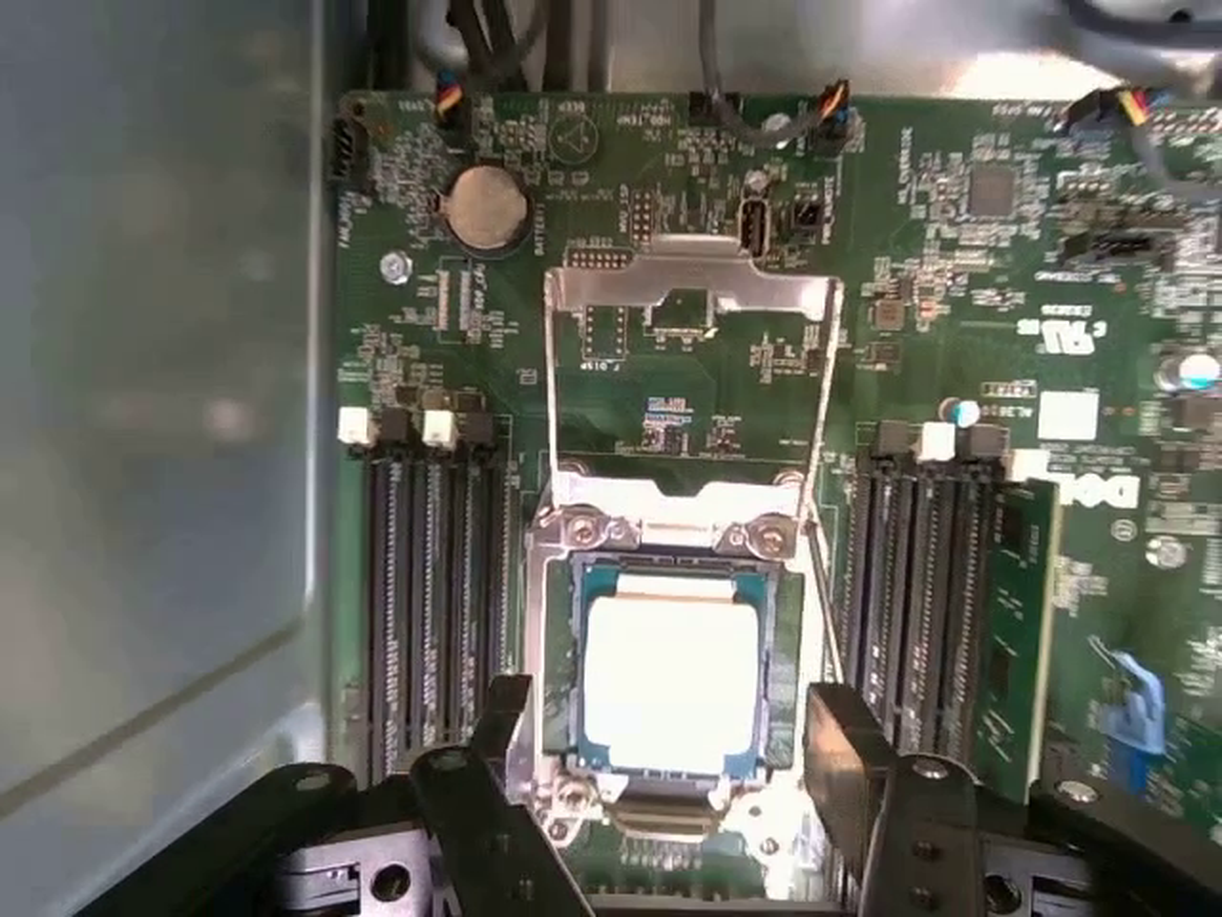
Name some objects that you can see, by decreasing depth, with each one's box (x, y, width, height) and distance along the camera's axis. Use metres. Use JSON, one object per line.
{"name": "black memory slot", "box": [403, 458, 29, 289], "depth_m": 0.194}
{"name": "black memory slot", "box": [439, 460, 33, 281], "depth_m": 0.193}
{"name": "black memory slot", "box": [367, 458, 44, 325], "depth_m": 0.192}
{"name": "metal screw", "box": [380, 250, 32, 35], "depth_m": 0.190}
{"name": "black memory slot", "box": [836, 457, 37, 229], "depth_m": 0.189}
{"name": "black memory slot", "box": [855, 462, 42, 262], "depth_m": 0.188}
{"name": "metal screw", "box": [569, 516, 29, 30], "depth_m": 0.188}
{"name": "black memory slot", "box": [943, 472, 50, 288], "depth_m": 0.186}
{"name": "metal screw", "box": [758, 527, 27, 29], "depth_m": 0.185}
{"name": "black memory slot", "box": [878, 476, 38, 269], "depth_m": 0.184}
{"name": "black memory slot", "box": [936, 470, 49, 288], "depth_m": 0.183}
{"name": "black memory slot", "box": [895, 470, 60, 283], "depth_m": 0.183}
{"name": "green motherboard", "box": [334, 94, 888, 739], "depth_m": 0.182}
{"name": "metal screw", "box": [913, 757, 36, 22], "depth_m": 0.104}
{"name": "metal screw", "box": [1056, 779, 42, 25], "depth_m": 0.095}

